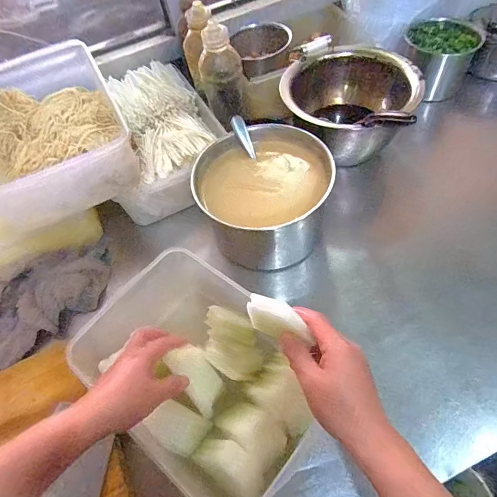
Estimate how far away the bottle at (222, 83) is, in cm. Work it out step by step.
Endpoints: (204, 28), (229, 130)
True size ≈ 17.5 cm
Size in the image = √((229 - 204)² + (130 - 28)²) = 105 px
Focal length ≈ 370 px
Depth = focal length × true size / size in the image = 370 × 17.5 / 105 = 61.7 cm
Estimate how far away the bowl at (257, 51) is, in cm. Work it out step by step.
Endpoints: (235, 50), (291, 29)
True size ≈ 11.7 cm
Size in the image = √((291 - 235)² + (50 - 29)²) = 60 px
Depth = focal length × true size / size in the image = 370 × 11.7 / 60 = 72.2 cm
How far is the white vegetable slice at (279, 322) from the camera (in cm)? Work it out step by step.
Endpoints: (246, 309), (310, 330)
True size ≈ 6.4 cm
Size in the image = √((310 - 246)² + (330 - 309)²) = 67 px
Depth = focal length × true size / size in the image = 370 × 6.4 / 67 = 35.3 cm
